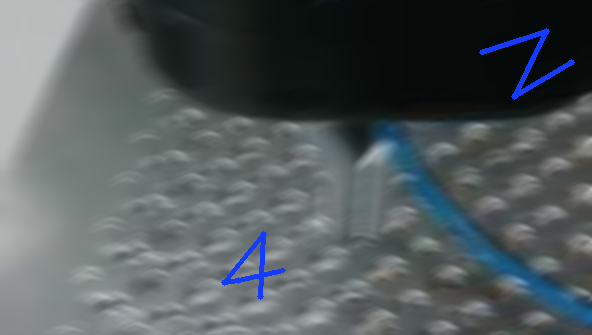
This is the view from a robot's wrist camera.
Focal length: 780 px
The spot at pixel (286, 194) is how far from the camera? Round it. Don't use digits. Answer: eleven inches
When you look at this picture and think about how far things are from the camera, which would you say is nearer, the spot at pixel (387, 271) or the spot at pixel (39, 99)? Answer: the spot at pixel (387, 271)
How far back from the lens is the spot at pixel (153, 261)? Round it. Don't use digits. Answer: eleven inches
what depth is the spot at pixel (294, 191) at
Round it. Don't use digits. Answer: eleven inches
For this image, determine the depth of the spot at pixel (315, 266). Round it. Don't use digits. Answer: eleven inches
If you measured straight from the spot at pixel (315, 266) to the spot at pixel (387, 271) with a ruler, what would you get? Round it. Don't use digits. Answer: one inch
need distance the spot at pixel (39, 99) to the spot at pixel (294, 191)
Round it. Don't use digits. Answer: five inches
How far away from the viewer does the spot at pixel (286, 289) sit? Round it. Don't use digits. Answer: eleven inches
